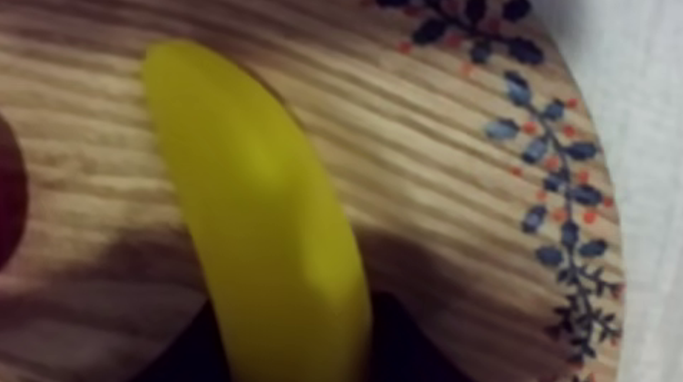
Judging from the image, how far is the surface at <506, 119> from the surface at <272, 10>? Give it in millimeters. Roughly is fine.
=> 56 mm
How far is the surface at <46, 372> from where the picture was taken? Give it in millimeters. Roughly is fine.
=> 129 mm
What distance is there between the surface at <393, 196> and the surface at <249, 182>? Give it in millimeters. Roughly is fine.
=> 34 mm
